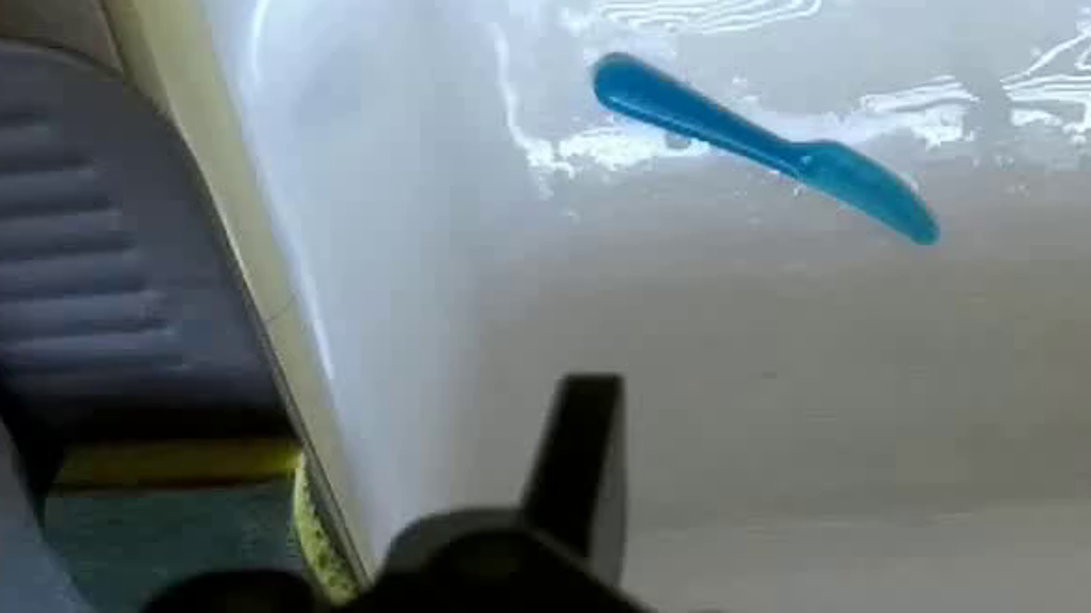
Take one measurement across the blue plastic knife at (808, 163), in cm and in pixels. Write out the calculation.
Actual span ~ 17.0 cm
Edges: (591, 70), (934, 217)
Apparent span = sqrt((934 - 591)**2 + (217 - 70)**2) = 373 px
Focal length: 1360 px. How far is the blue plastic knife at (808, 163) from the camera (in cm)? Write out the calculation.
Depth = focal length * actual span / apparent span = 1360 * 17.0 / 373 = 62.0 cm
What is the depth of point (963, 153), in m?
0.604
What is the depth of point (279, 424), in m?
0.389
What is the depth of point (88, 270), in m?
0.360
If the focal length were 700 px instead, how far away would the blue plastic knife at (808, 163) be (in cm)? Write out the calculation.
Depth = focal length * actual span / apparent span = 700 * 17.0 / 373 = 31.9 cm
